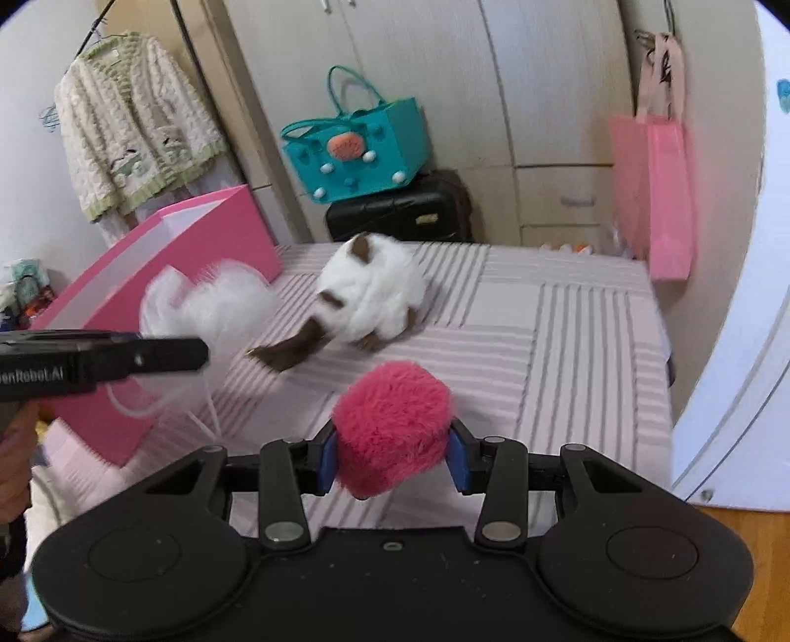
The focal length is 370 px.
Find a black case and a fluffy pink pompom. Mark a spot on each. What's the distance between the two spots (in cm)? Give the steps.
Black case: at (432, 208), depth ≈ 83.1 cm
Fluffy pink pompom: at (390, 420), depth ≈ 12.9 cm
Offset across the image ≈ 36.1 cm
Depth offset = 83.1 − 12.9 = 70.2 cm
Straight-line distance = √(offset across the image² + depth offset²) = √(36.1² + 70.2²) = 78.9 cm
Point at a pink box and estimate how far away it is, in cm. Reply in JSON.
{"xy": [190, 235], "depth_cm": 28.8}
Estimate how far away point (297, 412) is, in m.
0.248
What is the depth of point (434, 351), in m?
0.259
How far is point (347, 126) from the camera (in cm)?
74.8
